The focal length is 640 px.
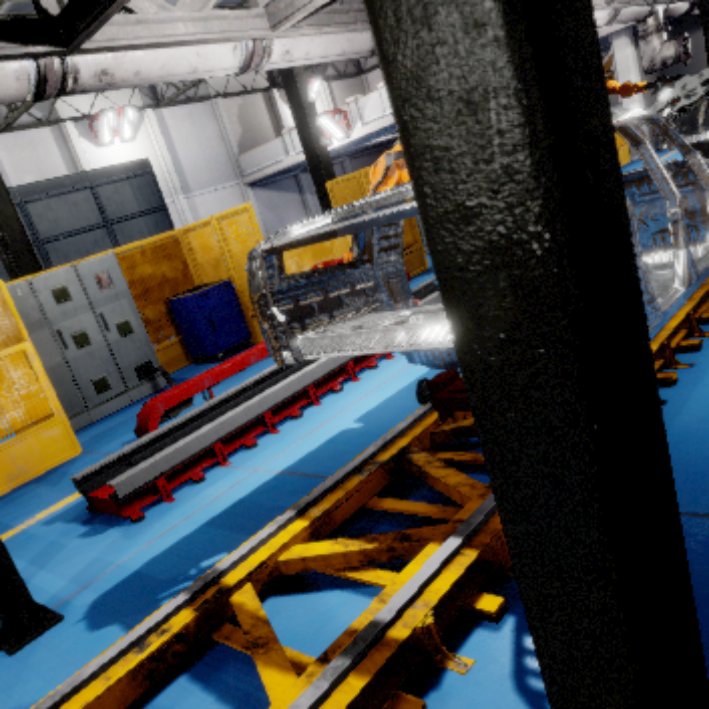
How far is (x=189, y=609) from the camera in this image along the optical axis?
3195 millimetres

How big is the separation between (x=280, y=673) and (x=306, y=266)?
28.7 feet

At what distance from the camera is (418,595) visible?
276 centimetres

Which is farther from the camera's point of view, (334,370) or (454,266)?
(334,370)

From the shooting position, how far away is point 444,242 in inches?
32.6

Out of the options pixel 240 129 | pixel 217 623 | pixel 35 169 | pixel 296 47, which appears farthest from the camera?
pixel 240 129

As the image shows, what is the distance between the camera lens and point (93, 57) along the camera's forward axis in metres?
4.76

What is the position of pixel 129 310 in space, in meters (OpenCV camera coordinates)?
(-3.47, -0.65, 9.75)

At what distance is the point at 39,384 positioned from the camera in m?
7.49

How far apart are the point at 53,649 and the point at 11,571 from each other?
56cm

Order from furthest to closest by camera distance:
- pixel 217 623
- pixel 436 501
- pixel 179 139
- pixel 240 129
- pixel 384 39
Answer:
pixel 240 129, pixel 179 139, pixel 436 501, pixel 217 623, pixel 384 39

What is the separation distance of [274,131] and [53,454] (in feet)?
99.6

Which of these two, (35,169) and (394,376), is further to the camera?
(35,169)

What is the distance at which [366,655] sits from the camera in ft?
8.20

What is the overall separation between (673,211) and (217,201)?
2943 cm

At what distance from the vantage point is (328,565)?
11.4 ft

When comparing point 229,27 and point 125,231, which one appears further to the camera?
point 125,231

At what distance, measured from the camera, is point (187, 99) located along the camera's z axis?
31.0 meters

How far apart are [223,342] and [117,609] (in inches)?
279

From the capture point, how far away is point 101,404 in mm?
9316

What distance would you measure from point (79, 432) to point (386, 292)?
19.2 feet

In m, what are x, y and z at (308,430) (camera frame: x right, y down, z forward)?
(-0.45, 0.74, 6.01)

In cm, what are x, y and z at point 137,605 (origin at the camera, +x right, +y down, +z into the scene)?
(-136, 157, 382)
